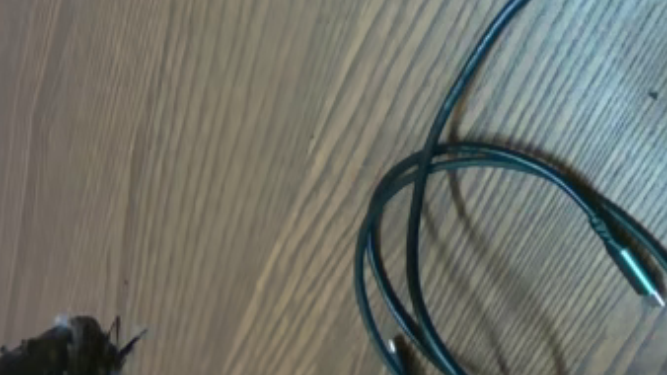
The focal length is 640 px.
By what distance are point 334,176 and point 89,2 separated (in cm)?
20.3

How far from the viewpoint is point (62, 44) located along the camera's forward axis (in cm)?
44.4

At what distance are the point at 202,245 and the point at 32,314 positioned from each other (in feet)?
0.763

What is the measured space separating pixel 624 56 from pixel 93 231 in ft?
1.249

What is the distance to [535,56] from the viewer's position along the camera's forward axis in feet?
0.799

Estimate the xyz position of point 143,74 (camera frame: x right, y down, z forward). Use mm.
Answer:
(-112, -69, 400)

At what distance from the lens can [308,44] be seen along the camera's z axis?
0.315 meters

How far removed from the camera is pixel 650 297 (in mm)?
239

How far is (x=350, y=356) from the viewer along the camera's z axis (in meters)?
0.355

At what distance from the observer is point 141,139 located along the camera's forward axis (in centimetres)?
41.8

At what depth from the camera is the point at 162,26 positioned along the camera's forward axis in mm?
377

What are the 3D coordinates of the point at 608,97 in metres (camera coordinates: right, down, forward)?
(0.105, -0.034, 0.230)

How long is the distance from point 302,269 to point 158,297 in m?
0.135

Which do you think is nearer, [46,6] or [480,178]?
[480,178]

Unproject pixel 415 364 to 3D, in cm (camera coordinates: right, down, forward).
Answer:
(4.2, 8.8, 32.7)

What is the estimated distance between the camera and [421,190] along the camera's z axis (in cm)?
29.1

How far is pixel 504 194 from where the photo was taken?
0.270m

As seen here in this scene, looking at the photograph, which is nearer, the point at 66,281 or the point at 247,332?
the point at 247,332

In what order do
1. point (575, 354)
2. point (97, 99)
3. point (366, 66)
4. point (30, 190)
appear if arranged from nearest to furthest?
1. point (575, 354)
2. point (366, 66)
3. point (97, 99)
4. point (30, 190)

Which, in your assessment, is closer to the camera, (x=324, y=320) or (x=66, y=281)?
(x=324, y=320)

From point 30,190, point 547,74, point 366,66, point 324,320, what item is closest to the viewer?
point 547,74

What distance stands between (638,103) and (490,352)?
136 millimetres

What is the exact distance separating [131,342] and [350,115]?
0.267 meters
